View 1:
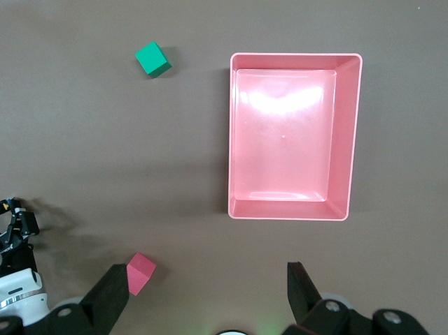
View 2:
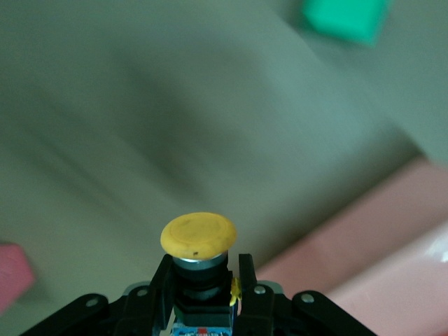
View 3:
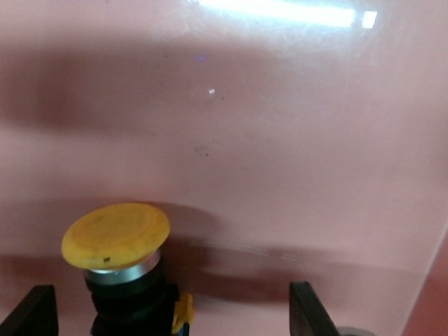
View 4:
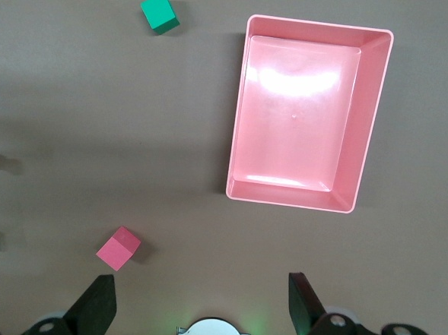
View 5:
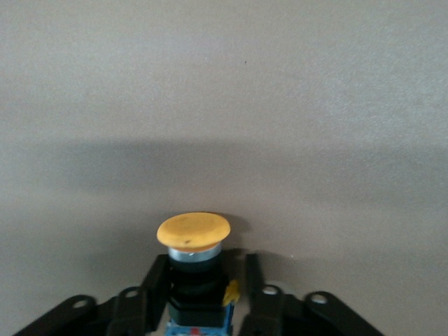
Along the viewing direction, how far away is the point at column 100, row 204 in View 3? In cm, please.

16.0 cm

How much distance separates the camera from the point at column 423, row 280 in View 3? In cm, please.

17.0 cm

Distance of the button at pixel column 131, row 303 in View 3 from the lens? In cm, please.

14.5 cm

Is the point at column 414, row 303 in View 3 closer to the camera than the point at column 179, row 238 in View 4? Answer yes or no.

Yes

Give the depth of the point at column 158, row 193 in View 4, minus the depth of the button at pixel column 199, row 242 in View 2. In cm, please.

52.6 cm

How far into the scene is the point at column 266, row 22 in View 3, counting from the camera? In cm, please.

14.0 cm

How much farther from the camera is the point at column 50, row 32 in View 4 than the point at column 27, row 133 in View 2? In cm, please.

29.2 cm

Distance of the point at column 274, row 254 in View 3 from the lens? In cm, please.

16.6 cm

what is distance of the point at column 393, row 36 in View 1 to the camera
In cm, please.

56.5 cm

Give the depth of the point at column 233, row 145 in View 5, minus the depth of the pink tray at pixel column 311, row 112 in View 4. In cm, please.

-46.0 cm

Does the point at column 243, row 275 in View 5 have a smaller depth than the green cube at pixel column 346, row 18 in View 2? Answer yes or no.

Yes

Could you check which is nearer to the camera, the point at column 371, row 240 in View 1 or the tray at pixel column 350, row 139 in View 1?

The tray at pixel column 350, row 139 in View 1

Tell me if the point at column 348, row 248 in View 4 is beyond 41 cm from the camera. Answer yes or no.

Yes

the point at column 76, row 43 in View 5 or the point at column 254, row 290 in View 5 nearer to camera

The point at column 254, row 290 in View 5

